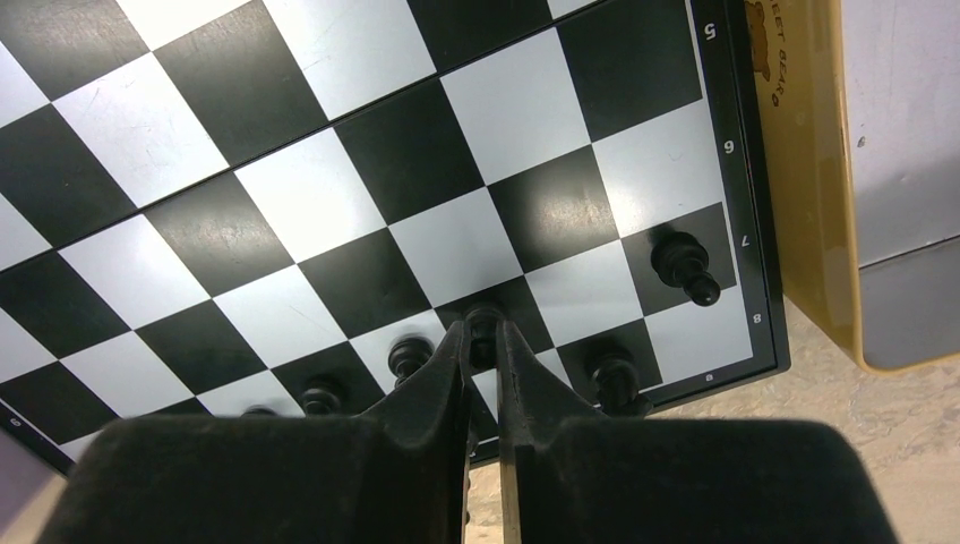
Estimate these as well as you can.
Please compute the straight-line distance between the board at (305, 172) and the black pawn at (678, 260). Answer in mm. About 111 millimetres apart.
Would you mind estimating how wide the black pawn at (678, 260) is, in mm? That'd be about 14 millimetres.
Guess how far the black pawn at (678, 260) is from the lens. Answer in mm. Depth: 148 millimetres.
